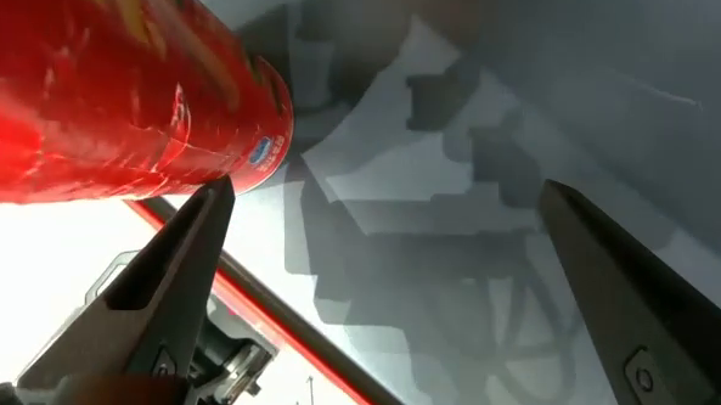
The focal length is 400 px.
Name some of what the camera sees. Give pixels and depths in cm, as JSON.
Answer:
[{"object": "can", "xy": [118, 118], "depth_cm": 7.4}]

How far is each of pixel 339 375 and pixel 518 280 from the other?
96mm

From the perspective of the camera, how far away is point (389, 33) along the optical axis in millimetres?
200

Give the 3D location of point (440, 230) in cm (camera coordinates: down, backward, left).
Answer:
(1.3, -19.3, -3.9)

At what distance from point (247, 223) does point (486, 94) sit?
0.134 meters

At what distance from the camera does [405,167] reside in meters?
0.195

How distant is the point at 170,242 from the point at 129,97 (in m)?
0.036

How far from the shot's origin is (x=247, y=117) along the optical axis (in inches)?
5.24

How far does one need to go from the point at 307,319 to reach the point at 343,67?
0.408 feet

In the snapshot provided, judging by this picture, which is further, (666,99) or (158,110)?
(666,99)

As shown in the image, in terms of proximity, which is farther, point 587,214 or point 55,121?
point 587,214

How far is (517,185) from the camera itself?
0.638 feet

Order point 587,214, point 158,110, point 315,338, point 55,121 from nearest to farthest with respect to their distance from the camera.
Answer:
1. point 55,121
2. point 158,110
3. point 587,214
4. point 315,338

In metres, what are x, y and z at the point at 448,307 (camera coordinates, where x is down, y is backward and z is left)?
(0.050, -0.190, -0.041)

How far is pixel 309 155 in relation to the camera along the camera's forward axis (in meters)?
0.196

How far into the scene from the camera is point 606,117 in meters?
0.197

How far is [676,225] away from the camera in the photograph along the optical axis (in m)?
0.193

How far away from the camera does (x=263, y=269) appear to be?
19.2 cm
